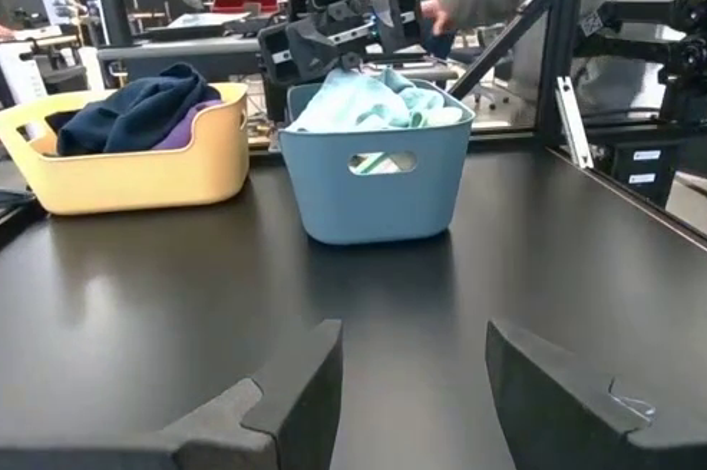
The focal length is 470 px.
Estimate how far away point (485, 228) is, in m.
0.488
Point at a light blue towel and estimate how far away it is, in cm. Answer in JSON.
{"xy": [359, 103], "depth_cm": 46.1}
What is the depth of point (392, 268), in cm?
42.4
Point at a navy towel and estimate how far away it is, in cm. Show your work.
Position in the image: (122, 123)
Opposite edges: (62, 155), (205, 82)
Apparent size = √((205 - 62)² + (155 - 82)²) = 161 px
Real size ≈ 18.0 cm
Distance from the camera = focal length × real size / apparent size = 470 × 18.0 / 161 = 52.5 cm
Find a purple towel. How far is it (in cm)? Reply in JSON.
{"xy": [177, 138], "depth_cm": 52.8}
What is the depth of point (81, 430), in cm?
27.4
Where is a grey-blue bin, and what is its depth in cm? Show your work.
Position in the image: (387, 207)
Opposite edges: (296, 195), (466, 145)
Apparent size = √((466 - 296)² + (195 - 145)²) = 177 px
Real size ≈ 16.1 cm
Distance from the camera = focal length × real size / apparent size = 470 × 16.1 / 177 = 42.8 cm
